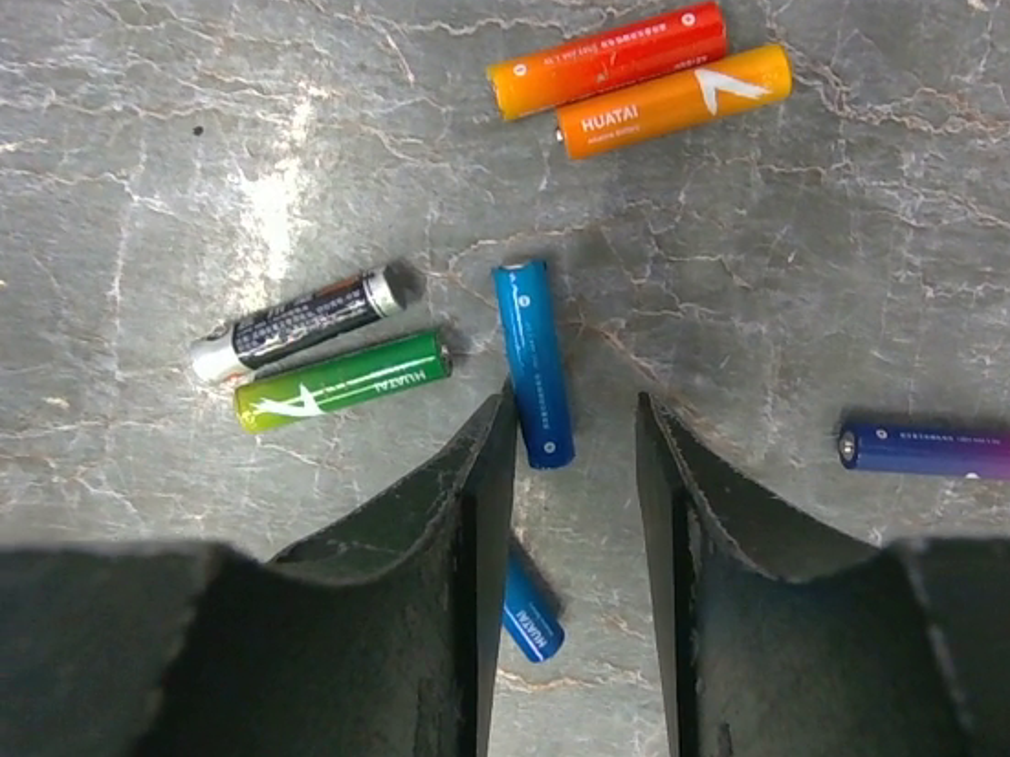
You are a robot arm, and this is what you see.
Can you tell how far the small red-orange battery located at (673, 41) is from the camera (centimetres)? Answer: ~12.6 centimetres
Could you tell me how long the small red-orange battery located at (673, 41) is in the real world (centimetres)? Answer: ~4.2 centimetres
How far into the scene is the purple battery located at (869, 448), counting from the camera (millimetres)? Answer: ~150 millimetres
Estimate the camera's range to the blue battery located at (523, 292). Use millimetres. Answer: ~138 millimetres
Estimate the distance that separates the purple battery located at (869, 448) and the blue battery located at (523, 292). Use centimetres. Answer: ~7.9 centimetres
